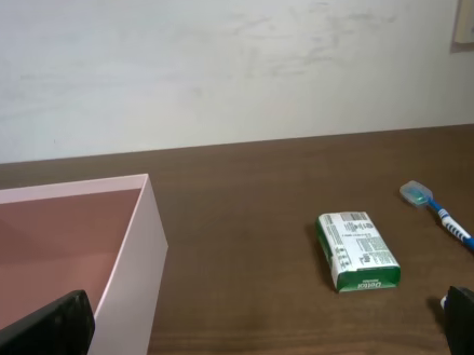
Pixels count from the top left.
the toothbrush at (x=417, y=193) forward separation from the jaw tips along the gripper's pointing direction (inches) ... 12
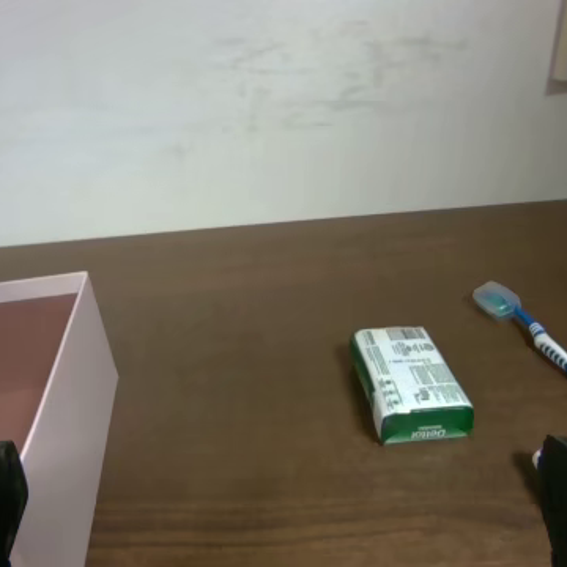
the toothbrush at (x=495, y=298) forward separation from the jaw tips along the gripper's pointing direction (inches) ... 12
